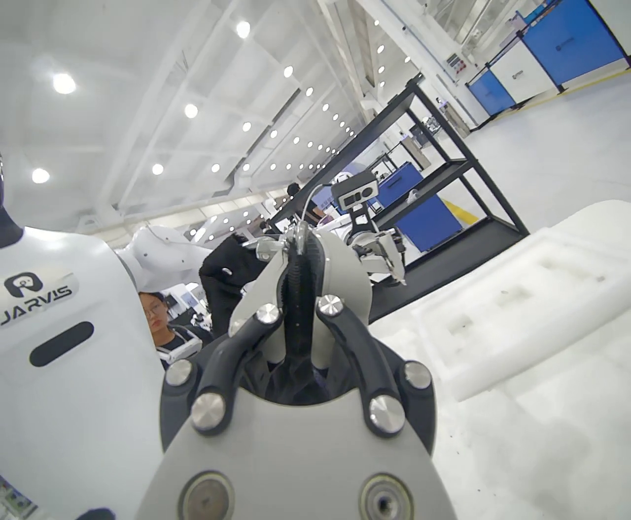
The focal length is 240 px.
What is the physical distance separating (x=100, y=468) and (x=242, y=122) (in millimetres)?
5362

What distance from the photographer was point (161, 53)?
282.0 centimetres

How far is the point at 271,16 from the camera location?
11.018 ft

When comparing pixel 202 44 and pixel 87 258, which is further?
pixel 202 44

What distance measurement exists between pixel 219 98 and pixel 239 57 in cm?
71.1

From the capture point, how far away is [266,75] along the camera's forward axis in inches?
164.77

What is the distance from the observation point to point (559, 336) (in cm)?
27.3

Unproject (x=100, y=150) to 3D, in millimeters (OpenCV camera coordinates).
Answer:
(-2978, -1345, 3149)

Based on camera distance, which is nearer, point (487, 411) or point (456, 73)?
point (487, 411)

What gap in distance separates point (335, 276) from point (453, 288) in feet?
1.47

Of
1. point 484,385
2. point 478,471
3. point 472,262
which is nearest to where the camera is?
point 478,471

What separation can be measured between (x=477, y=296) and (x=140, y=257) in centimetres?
59.5

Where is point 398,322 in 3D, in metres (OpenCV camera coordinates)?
(0.213, 0.189, 0.578)

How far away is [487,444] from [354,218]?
1.088ft

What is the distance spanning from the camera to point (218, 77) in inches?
142.88

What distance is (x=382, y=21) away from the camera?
9.821 ft

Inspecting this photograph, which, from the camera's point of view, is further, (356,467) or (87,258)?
(87,258)

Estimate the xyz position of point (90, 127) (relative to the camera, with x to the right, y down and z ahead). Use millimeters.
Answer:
(-2854, -1536, 2839)

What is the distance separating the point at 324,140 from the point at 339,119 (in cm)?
59.5

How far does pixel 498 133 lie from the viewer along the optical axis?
302.0cm

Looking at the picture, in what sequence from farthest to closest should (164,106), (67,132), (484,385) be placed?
(164,106), (67,132), (484,385)

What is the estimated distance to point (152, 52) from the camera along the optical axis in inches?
107.84

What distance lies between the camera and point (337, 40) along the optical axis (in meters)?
3.96
